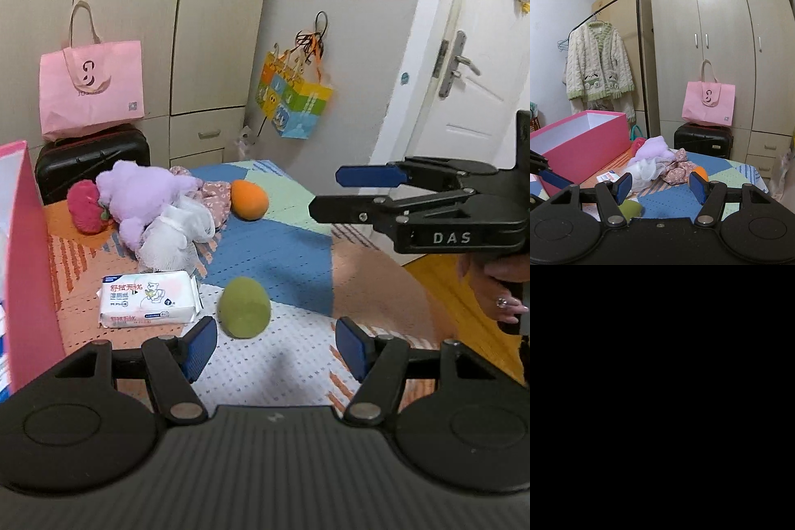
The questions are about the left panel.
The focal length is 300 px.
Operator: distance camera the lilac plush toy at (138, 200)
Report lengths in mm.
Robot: 272 millimeters, roughly.
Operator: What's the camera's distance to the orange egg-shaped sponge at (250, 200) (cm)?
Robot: 34.2 centimeters.
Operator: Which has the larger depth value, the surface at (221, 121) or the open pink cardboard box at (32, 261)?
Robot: The surface at (221, 121) is the farther one.
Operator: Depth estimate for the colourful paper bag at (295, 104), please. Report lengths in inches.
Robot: The camera is 31.0 inches from the colourful paper bag at (295, 104).
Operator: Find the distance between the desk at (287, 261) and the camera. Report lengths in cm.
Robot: The depth is 32.2 centimeters.
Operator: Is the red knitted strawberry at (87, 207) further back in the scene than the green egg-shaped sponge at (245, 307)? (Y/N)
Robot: Y.
